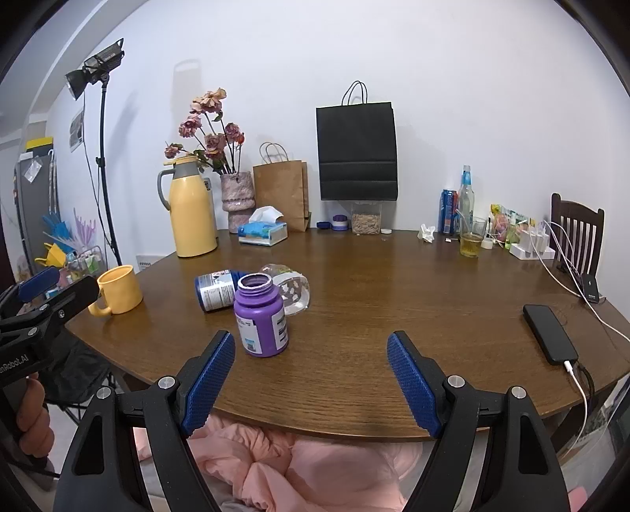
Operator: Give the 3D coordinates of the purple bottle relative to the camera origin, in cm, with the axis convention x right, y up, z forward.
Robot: (-5.9, -4.7, 27.0)
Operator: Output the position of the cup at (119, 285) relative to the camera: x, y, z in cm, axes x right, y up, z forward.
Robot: (-38.4, -3.5, 37.0)
